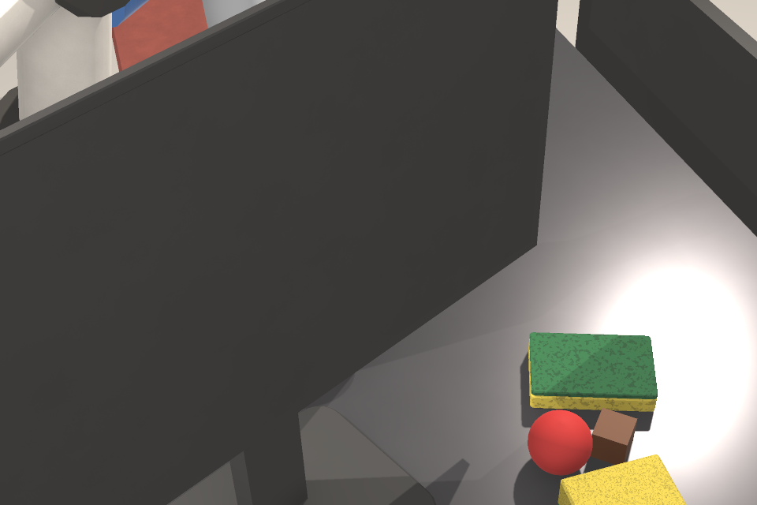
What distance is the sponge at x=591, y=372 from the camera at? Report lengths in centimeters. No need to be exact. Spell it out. one hundred fourteen centimetres
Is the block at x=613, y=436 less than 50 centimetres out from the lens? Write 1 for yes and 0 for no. 0
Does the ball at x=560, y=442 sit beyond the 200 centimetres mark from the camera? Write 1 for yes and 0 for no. 0
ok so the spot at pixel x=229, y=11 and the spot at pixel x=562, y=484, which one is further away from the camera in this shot the spot at pixel x=229, y=11
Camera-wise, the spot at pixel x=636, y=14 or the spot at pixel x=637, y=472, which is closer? the spot at pixel x=637, y=472
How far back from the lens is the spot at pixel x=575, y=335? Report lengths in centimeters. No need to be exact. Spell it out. one hundred seventeen centimetres
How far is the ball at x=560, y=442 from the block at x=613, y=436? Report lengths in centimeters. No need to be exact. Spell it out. six centimetres
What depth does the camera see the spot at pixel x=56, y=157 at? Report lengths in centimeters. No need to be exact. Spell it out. sixty-six centimetres
